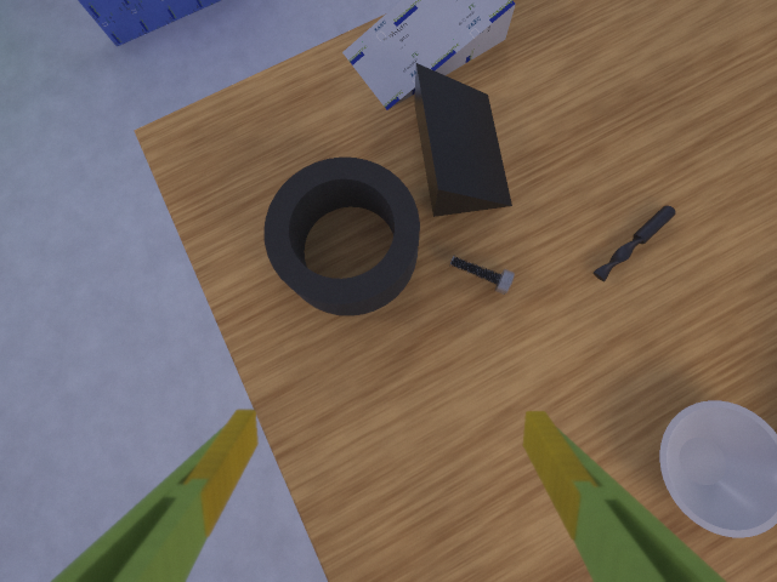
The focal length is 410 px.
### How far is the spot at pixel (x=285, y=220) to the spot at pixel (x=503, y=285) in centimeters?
16.8 cm

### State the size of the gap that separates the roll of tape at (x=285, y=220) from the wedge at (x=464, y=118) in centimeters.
1.9 cm

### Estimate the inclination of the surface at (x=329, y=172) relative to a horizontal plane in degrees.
0 degrees

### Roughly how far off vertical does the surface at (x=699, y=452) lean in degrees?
90 degrees

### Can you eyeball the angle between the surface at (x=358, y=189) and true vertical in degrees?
0 degrees

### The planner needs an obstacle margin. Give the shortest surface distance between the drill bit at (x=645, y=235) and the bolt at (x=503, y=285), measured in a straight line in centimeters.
6.3 cm

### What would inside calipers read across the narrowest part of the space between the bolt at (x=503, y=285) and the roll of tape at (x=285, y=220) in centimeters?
2.6 cm

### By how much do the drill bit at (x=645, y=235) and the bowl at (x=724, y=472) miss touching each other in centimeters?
10.1 cm

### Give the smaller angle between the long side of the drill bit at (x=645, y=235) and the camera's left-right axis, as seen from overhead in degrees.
41 degrees

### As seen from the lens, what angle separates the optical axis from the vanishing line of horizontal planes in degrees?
77 degrees

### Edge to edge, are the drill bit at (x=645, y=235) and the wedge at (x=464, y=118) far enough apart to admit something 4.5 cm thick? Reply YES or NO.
YES

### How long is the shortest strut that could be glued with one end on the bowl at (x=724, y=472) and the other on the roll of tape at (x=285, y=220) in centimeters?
20.3 cm

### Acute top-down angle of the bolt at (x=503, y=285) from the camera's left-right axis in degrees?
24 degrees

